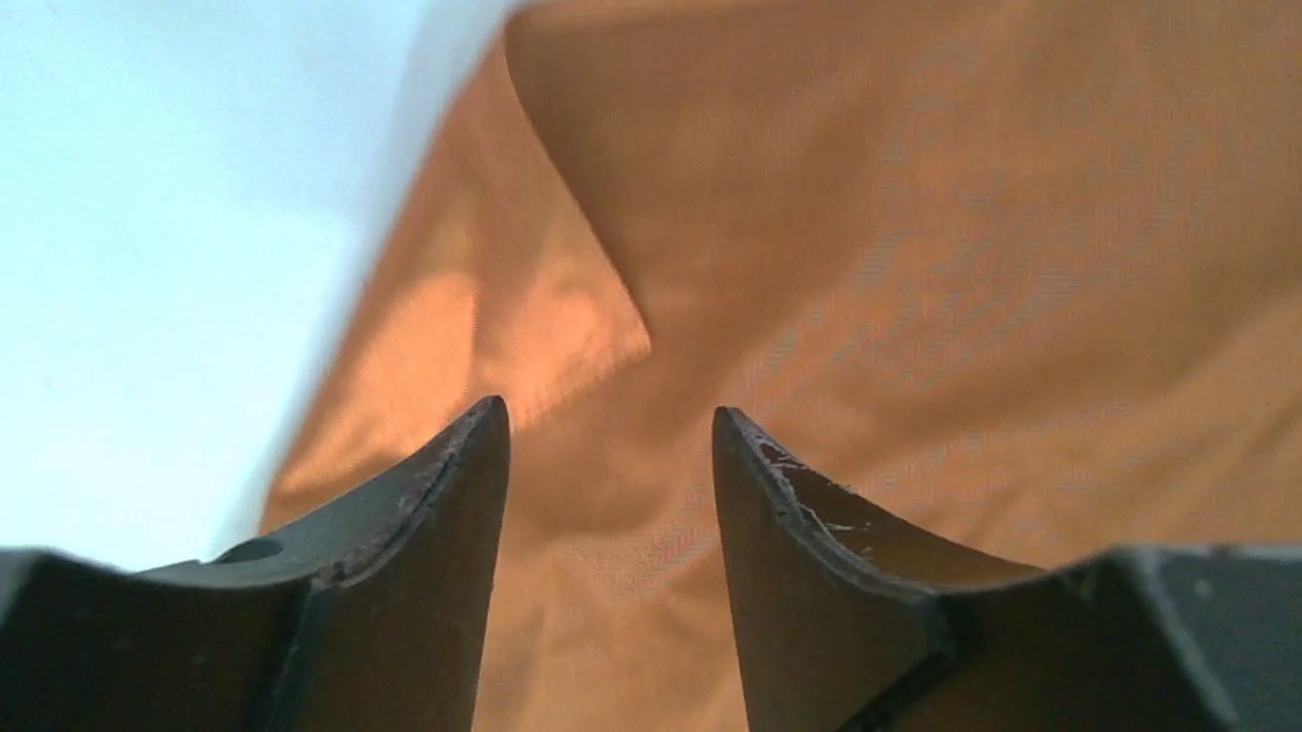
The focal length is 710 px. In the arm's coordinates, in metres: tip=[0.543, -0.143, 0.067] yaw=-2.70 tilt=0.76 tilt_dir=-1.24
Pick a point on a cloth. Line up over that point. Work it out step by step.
Cloth: pixel (877, 199)
Where the gripper would land: (588, 382)
Error right in the image ≈ 0.082 m
Error up in the image ≈ 0.051 m
Image right, in the arm's axes = (cos(yaw), sin(yaw)) = (cos(-2.70), sin(-2.70)) = (-0.904, -0.427)
Image up, in the arm's axes = (-sin(yaw), cos(yaw)) = (0.427, -0.904)
Move = error right × image right + error up × image up = 0.082 × (-0.904, -0.427) + 0.051 × (0.427, -0.904) = (-0.052, -0.081) m
Target = tip + move = (0.543, -0.143) + (-0.052, -0.081) = (0.491, -0.224) m
Distance to move = √((-0.052)² + (-0.081)²) = 0.096 m
Already lined up (within 0.02 m)? 0.096 ≥ 0.02, so no
